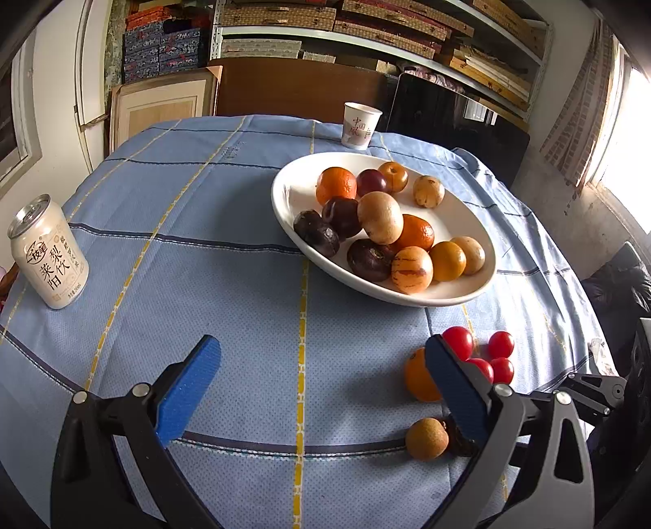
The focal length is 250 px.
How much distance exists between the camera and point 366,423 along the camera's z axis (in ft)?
0.452

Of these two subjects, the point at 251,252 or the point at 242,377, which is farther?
the point at 251,252

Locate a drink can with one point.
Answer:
[49, 260]

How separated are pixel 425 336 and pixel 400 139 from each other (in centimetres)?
50.3

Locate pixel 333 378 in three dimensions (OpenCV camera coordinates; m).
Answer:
(0.007, 0.074, 0.156)

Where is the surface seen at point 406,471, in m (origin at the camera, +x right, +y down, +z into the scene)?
(0.054, 0.131, 0.114)

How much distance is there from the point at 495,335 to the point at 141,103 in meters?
1.527

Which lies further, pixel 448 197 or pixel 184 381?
pixel 448 197

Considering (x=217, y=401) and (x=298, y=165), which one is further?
(x=298, y=165)

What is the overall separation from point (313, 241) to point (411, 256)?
74mm

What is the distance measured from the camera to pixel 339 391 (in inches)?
5.93

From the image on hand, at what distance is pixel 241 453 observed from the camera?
112mm

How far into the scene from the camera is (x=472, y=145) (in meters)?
1.104

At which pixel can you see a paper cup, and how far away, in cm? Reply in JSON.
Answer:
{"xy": [360, 130], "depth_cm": 40.9}

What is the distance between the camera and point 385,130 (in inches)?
43.65

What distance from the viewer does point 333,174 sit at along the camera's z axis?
23.6 cm

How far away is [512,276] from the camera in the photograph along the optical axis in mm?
269

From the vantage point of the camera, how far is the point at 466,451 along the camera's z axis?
0.113m

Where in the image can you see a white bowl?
(284, 195)

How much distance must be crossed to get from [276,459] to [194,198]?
0.883 feet
